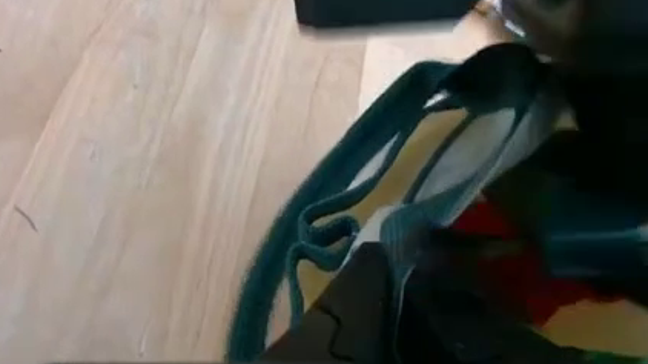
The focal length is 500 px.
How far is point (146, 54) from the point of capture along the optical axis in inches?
9.61

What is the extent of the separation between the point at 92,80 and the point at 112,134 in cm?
2.8

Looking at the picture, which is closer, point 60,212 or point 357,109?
point 60,212

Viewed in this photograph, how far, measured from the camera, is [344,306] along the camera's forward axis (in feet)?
0.243

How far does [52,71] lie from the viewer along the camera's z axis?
0.222 metres

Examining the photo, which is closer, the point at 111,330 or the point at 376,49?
the point at 111,330

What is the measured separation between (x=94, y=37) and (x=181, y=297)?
0.427 ft

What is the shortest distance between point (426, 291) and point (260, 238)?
157mm

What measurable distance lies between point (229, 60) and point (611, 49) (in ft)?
0.677

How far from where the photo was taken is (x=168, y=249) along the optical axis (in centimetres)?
21.1

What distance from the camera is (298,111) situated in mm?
267

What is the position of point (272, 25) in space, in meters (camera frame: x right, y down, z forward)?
(-0.029, -0.089, 0.283)

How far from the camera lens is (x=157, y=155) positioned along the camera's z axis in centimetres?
22.6

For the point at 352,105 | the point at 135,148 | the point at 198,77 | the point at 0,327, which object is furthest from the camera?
the point at 352,105

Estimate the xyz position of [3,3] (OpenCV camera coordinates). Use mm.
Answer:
(-145, -81, 225)

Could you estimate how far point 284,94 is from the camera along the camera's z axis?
26.7cm

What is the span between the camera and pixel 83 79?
0.226m

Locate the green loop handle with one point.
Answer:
[298, 229]
